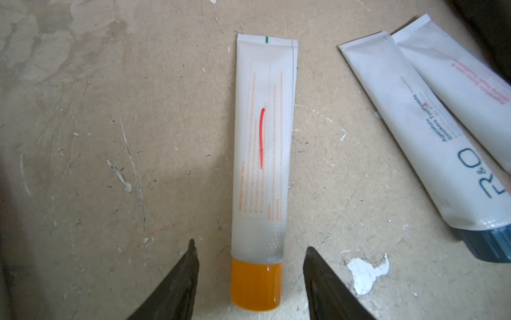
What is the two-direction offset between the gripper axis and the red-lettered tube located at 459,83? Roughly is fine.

161 millimetres right, 74 millimetres up.

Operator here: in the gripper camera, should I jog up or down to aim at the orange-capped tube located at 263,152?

Up.

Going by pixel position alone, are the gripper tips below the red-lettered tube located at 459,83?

Yes.

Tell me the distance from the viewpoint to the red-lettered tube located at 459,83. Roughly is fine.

~139 millimetres.

